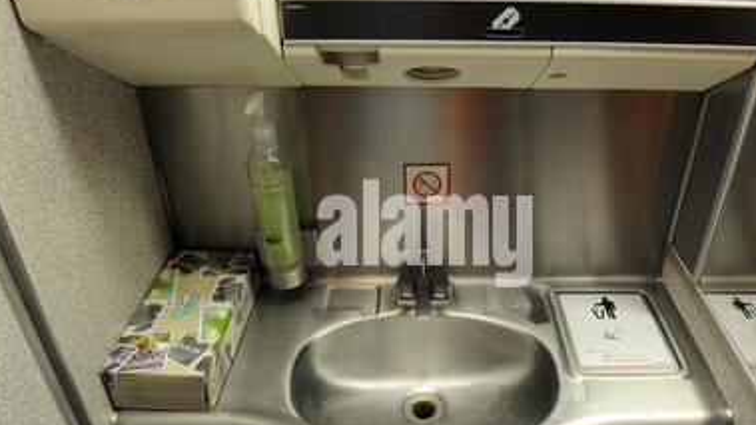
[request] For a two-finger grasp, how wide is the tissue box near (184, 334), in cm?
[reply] 10.4 cm
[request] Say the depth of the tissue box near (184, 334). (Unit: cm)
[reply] 56.5 cm
